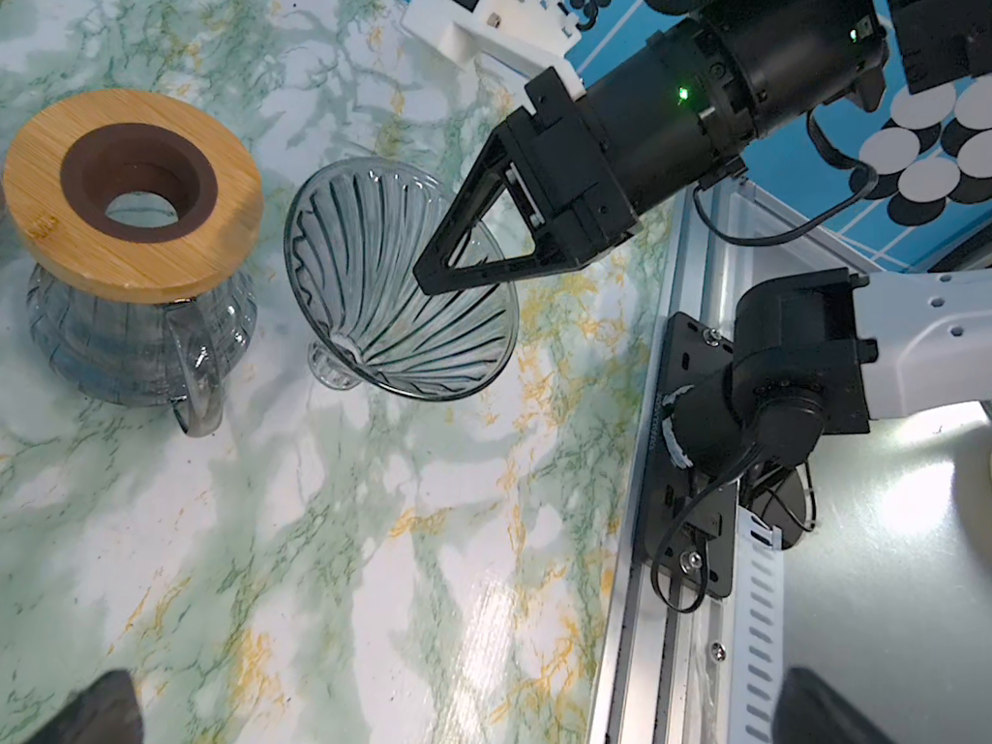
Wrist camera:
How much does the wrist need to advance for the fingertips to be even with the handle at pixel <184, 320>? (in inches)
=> 7.6
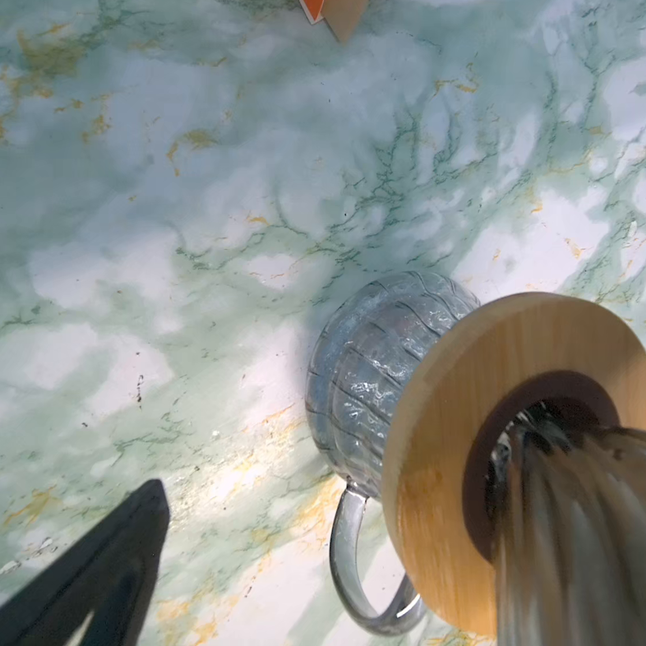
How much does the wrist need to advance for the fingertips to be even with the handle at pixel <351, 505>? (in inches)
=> 2.9
